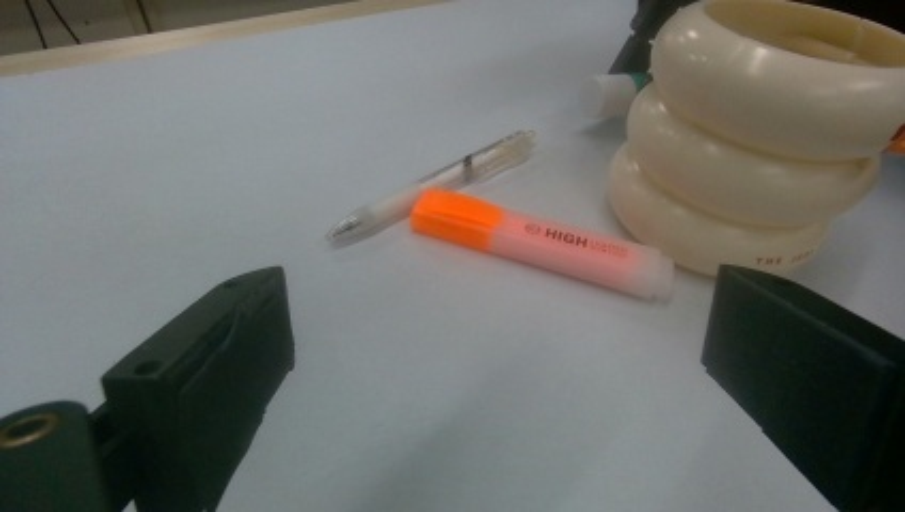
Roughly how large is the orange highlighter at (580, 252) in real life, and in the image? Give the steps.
True size ≈ 12.0 cm
Edges: (415, 205), (671, 279)
Apparent size = √((671 − 415)² + (279 − 205)²) = 266 px
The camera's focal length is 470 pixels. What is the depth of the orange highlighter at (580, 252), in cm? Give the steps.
Depth = focal length × true size ÷ apparent size = 470 × 12.0 ÷ 266 = 21.2 cm
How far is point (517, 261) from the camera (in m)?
0.218
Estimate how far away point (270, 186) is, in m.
0.243
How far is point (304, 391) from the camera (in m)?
0.165
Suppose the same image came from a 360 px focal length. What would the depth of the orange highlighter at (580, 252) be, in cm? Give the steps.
Depth = focal length × true size ÷ apparent size = 360 × 12.0 ÷ 266 = 16.2 cm
